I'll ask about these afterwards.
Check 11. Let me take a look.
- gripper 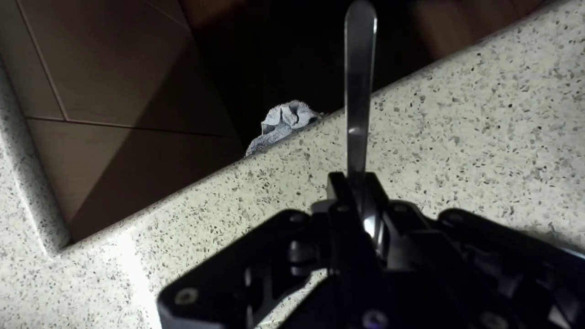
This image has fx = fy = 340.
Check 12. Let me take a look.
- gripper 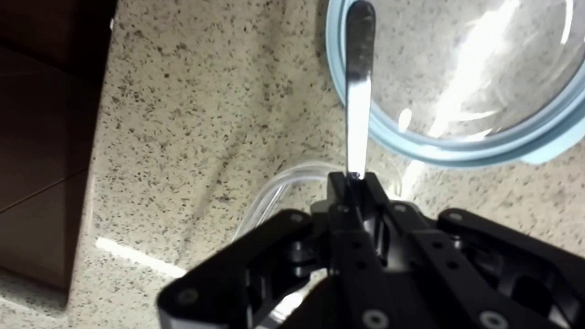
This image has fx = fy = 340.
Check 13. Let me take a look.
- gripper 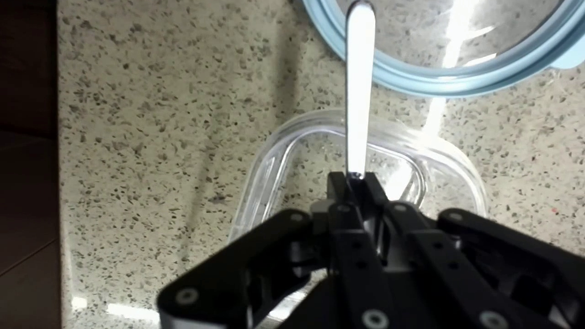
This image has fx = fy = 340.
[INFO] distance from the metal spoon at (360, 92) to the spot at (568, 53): 15 cm.
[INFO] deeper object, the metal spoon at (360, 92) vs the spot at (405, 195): The spot at (405, 195).
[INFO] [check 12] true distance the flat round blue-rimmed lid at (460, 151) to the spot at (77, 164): 67 cm.
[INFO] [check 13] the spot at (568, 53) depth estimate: 20 cm.
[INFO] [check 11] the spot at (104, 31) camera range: 67 cm.
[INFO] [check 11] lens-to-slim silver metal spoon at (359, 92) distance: 14 cm.
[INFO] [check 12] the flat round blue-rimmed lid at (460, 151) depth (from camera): 25 cm.
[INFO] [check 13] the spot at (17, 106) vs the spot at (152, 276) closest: The spot at (152, 276).
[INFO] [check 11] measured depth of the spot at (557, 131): 25 cm.
